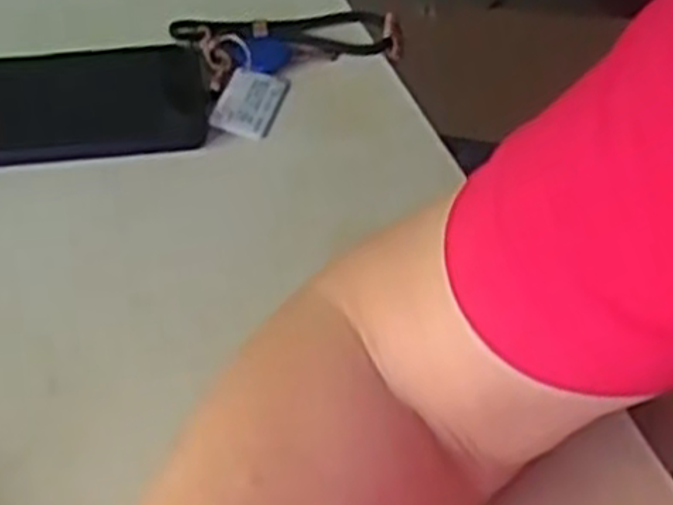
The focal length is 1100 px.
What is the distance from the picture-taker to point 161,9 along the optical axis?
77.2 cm

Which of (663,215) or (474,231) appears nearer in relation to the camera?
(663,215)

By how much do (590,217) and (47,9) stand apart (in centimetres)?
50.5

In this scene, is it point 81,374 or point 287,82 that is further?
point 287,82

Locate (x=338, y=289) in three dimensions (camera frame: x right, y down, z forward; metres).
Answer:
(0.001, 0.013, 0.400)

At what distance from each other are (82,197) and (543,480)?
0.868 ft

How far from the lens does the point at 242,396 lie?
0.38 metres

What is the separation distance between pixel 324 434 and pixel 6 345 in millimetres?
185

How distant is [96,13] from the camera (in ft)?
2.43

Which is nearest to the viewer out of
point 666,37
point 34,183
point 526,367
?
point 666,37

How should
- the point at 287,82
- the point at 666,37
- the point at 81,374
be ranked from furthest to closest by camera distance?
the point at 287,82 → the point at 81,374 → the point at 666,37

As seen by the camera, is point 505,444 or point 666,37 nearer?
point 666,37

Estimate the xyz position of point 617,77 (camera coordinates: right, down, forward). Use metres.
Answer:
(0.080, -0.050, 0.316)

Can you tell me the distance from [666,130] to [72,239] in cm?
31.9

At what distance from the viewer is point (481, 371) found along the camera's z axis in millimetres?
373

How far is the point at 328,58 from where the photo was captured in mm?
624

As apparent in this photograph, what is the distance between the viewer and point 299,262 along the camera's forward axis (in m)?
0.54

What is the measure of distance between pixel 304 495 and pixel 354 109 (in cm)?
28.5

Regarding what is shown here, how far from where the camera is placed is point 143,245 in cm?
52.9

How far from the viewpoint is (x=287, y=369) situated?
382 mm

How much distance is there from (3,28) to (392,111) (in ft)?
0.91

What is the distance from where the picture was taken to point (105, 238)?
1.755 ft

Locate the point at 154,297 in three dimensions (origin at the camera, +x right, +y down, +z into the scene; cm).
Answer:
(-8.5, 2.1, 51.0)
